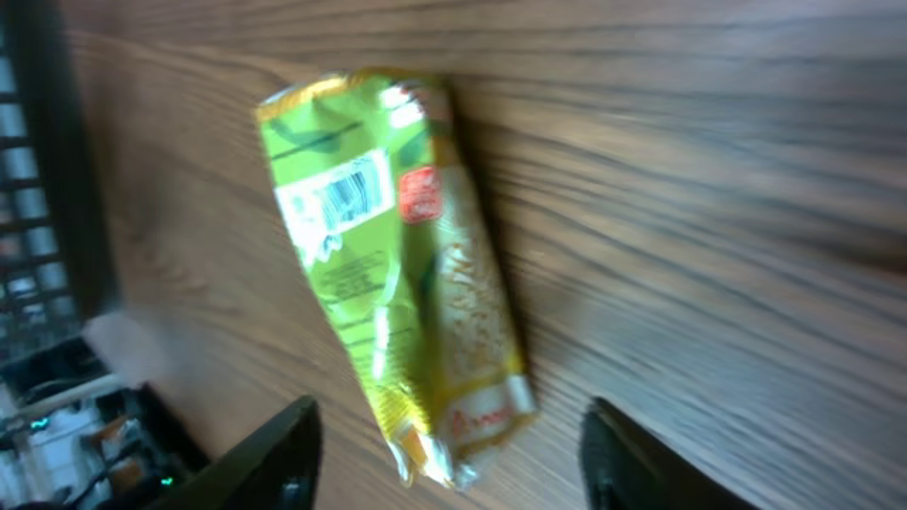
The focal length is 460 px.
to reach the green packet do the jaws go right?
A) Yes
B) No
B)

Does the hand have to go higher or lower in its camera image to point at the green packet?
A) down
B) up
B)

Report the distance the green packet lies ahead of the fingertips along the gripper's heading.
A) 6 centimetres
B) 10 centimetres
A)

